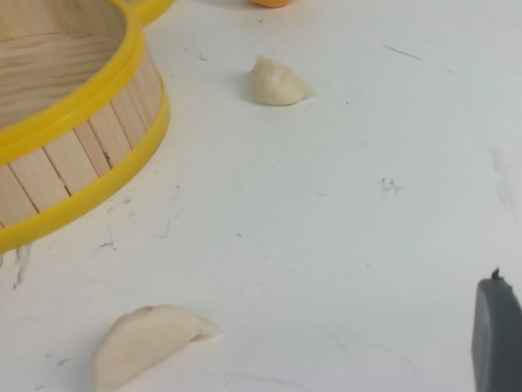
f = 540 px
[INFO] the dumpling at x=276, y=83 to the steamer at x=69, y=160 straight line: 14 centimetres
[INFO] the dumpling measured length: 5 centimetres
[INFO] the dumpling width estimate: 3 centimetres
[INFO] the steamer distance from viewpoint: 30 centimetres
